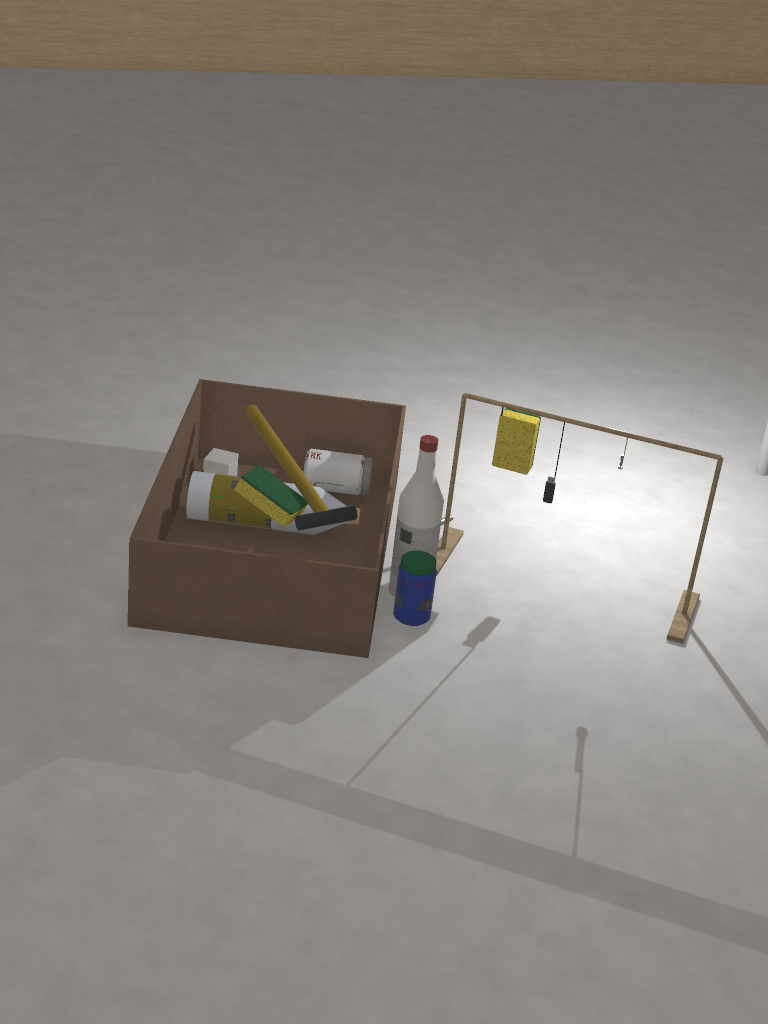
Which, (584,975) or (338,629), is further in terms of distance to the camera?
(338,629)

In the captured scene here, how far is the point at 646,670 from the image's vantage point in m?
2.639

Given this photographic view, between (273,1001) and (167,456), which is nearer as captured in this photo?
(273,1001)

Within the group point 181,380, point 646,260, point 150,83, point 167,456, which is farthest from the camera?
point 150,83

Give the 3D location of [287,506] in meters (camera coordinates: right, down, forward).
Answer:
(-0.169, -0.010, 2.775)

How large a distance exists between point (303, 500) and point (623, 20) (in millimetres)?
3649

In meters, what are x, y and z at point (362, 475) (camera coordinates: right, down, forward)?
(-0.041, -0.069, 3.000)

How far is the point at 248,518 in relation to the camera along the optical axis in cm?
286.1

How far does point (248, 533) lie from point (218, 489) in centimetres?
10.0

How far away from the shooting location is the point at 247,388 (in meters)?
3.028

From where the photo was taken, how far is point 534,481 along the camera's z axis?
316.9cm

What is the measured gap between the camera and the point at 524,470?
9.044ft

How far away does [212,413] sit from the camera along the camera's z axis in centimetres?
306.2

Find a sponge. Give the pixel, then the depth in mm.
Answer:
(271, 495), 2778 mm

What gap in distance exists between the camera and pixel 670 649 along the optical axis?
2700 millimetres

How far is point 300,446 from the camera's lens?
3.081 meters

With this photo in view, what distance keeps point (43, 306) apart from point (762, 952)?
2.288 m

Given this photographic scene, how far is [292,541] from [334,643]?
0.345 meters
